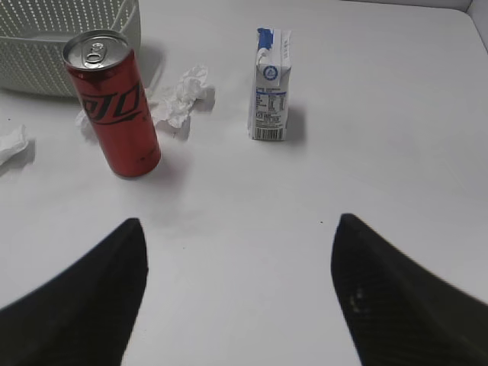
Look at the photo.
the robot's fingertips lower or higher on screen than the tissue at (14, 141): lower
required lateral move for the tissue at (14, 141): left
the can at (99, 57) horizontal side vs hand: left
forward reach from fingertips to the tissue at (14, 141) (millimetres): 287
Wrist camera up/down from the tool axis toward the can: up
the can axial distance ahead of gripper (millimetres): 208
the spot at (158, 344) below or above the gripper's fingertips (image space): below
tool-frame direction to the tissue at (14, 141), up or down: down
